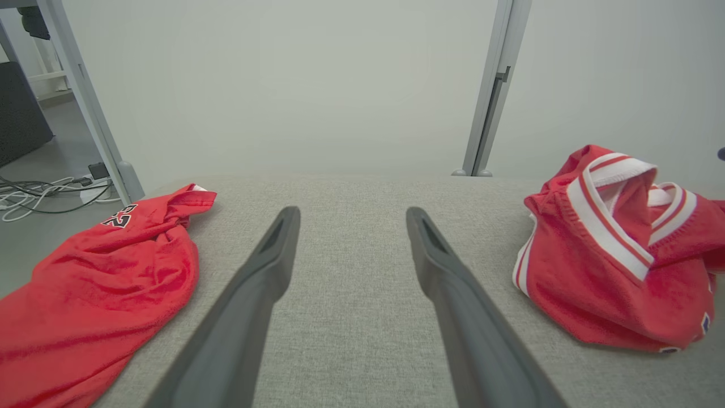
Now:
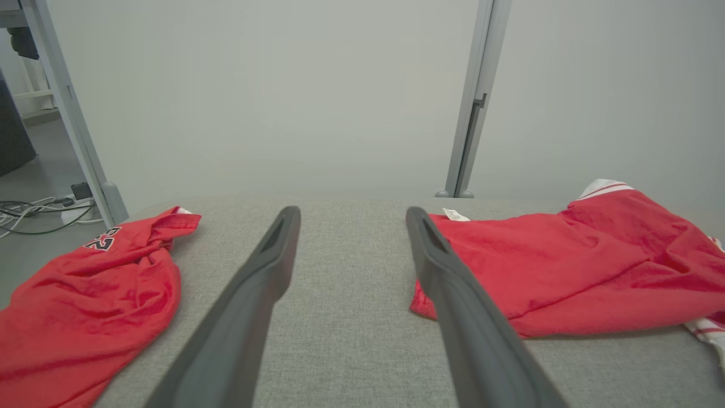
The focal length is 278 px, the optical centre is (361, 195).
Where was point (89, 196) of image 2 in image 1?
[106, 176]
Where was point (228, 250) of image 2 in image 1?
[245, 228]
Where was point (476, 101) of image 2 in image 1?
[498, 75]
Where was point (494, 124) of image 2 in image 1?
[517, 99]
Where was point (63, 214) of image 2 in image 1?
[82, 193]
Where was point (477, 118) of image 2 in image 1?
[499, 92]
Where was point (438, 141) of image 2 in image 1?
[457, 118]
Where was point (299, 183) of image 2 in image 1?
[313, 162]
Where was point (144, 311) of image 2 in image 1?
[163, 288]
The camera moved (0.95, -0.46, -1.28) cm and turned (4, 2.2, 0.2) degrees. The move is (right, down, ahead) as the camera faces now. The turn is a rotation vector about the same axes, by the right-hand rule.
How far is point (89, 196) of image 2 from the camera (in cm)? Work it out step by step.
Same point in image 1: (106, 176)
Lens distortion: too large to triangulate
Depth by eye ≈ 112.4 cm
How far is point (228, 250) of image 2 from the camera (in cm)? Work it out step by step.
Same point in image 1: (245, 228)
Lens distortion: small
Without the rotation = (245, 228) rotated by (-4, -2.2, -0.2) degrees = (231, 249)
Disparity in x = 231 − 228 = 3 px, too small to triangulate
Depth by eye ≈ 33.4 cm
